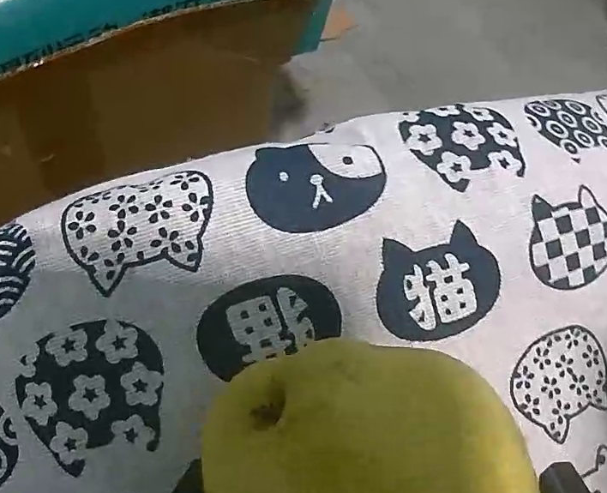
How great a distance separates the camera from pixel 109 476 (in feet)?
0.396

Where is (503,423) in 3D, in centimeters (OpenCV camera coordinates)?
(3.7, 3.3, 8.9)

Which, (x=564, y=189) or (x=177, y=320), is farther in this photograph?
(x=564, y=189)

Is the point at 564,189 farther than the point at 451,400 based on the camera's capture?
Yes

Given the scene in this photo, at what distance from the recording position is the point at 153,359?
13.2cm

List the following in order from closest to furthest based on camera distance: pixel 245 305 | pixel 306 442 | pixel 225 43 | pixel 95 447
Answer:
pixel 306 442
pixel 95 447
pixel 245 305
pixel 225 43

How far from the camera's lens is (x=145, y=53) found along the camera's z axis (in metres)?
0.308

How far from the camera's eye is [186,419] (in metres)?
0.130

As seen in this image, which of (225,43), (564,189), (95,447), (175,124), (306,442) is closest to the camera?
(306,442)

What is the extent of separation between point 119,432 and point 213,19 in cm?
27.0

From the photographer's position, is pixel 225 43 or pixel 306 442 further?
pixel 225 43

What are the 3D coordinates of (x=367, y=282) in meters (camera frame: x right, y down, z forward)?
(0.018, 0.010, 0.147)

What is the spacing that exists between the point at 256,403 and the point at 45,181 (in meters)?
0.331

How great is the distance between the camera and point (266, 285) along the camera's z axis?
14.4 centimetres

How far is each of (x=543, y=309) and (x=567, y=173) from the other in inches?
1.94

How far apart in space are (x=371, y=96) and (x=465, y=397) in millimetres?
684

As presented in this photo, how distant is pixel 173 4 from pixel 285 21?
8.9 centimetres

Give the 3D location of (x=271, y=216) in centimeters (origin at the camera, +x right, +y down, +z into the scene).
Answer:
(-0.9, -0.8, 14.7)

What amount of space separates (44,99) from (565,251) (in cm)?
29.7

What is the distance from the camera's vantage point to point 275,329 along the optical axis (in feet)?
0.467

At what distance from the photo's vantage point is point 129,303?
0.134 meters

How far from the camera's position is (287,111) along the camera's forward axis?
2.258ft

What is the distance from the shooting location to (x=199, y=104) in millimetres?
382
